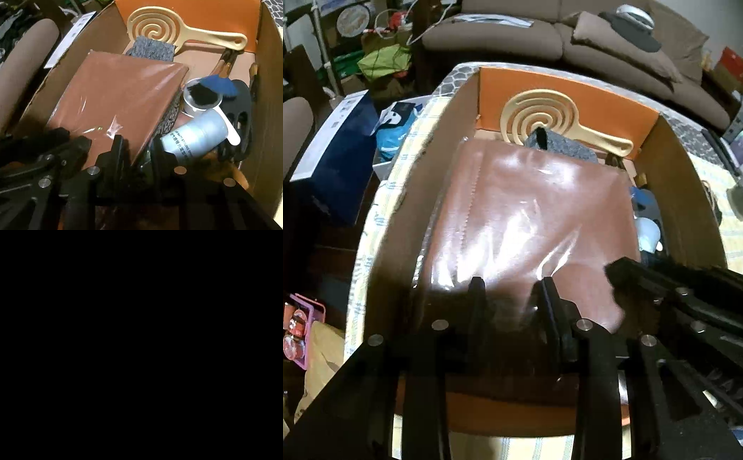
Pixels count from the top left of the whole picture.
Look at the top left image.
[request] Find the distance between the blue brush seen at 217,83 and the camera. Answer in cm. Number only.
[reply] 15.5
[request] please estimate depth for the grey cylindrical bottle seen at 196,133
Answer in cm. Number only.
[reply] 12.8
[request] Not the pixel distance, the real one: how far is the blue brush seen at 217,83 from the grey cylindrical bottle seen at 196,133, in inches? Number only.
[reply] 2.5
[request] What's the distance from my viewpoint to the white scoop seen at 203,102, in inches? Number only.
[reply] 6.3
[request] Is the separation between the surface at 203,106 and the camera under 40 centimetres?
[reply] yep
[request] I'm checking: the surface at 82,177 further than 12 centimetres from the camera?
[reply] nope
